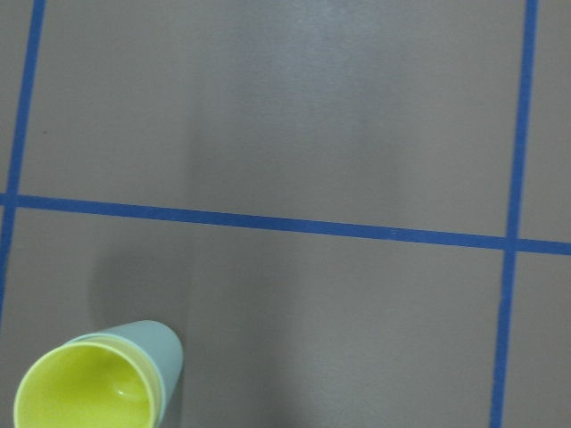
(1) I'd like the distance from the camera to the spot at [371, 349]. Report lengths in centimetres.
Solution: 32.6 centimetres
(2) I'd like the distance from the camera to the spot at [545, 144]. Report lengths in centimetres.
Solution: 33.1 centimetres
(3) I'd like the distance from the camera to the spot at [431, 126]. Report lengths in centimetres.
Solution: 33.2 centimetres
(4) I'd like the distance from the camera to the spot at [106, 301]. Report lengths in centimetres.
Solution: 32.9 centimetres
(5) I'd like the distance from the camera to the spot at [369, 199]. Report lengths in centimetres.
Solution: 33.1 centimetres
